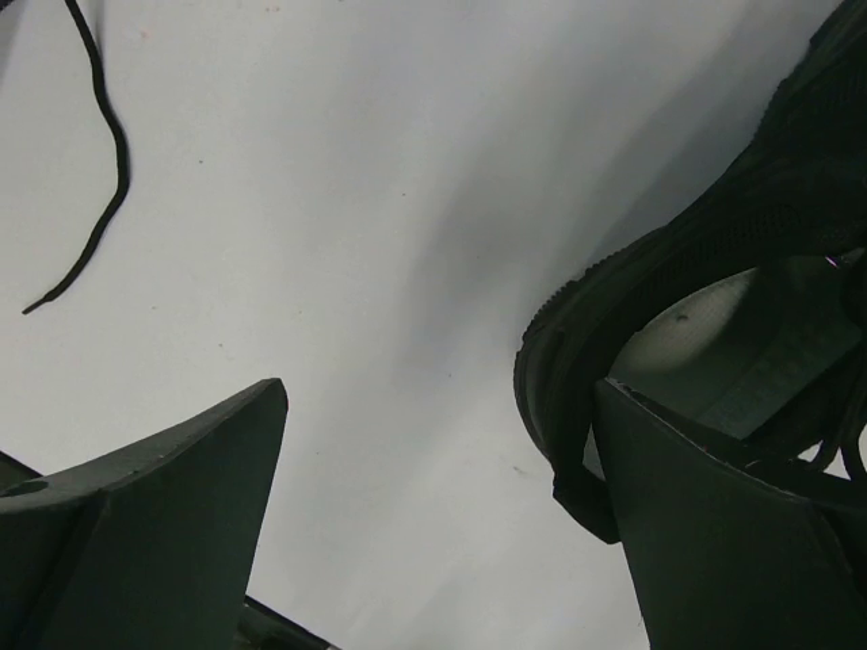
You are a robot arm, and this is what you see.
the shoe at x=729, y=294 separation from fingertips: 14 centimeters
